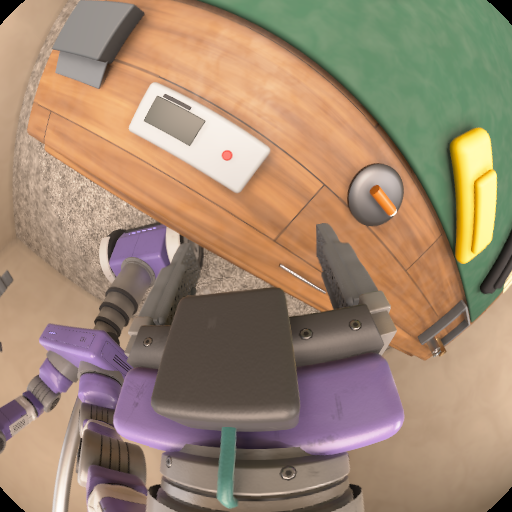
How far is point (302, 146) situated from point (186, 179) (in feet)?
0.65

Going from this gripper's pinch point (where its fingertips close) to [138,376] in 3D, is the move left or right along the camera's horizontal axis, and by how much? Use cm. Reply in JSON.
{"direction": "left", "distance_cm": 4.1}

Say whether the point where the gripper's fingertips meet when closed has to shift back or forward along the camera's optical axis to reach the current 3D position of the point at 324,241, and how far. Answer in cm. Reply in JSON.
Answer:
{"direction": "back", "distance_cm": 3.0}

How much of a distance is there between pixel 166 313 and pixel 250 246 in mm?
304

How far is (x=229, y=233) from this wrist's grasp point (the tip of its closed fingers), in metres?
0.23

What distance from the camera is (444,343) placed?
68.7 cm

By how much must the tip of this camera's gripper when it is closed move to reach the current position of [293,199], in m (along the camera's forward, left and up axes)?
(0.184, -0.065, 0.091)

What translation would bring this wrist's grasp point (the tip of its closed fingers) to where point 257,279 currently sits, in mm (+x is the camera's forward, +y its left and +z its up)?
(1269, -11, -168)

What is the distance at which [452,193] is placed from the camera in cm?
28.6

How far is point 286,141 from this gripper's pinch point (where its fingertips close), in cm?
21.9

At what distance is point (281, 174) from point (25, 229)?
2.45 m

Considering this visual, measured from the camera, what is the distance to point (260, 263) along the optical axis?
1.380ft

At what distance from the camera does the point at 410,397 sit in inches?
60.84

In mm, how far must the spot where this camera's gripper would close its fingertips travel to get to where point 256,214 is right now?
212

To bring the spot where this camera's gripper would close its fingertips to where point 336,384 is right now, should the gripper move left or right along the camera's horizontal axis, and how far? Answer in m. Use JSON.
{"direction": "right", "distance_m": 0.024}

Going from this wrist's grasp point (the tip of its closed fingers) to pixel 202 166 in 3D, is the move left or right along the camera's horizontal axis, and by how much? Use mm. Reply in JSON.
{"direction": "left", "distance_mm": 79}

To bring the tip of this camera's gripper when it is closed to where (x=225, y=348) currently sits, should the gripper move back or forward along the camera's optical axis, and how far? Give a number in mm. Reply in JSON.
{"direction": "back", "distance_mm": 116}

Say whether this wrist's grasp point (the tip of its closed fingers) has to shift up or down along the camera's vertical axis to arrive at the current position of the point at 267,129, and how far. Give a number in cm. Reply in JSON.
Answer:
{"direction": "up", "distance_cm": 18.6}

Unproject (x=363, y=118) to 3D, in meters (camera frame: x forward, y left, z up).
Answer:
(0.254, -0.175, 0.223)

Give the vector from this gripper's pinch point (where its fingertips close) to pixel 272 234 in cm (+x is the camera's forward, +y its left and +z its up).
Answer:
(22.4, -3.2, 3.4)
